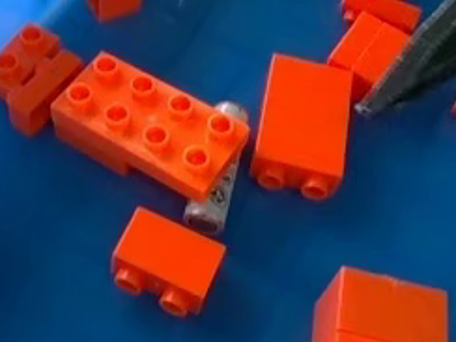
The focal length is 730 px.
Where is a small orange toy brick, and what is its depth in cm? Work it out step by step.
Pixel: (169, 260)
Opposite edges: (118, 242), (209, 284)
Apparent size = sqrt((209 - 118)^2 + (284 - 242)^2) = 100 px
Actual size: about 2.8 cm
Depth = focal length * actual size / apparent size = 730 * 2.8 / 100 = 20.4 cm
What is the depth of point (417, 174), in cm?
24.2
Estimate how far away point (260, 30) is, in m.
0.28
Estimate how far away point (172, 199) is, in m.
0.23
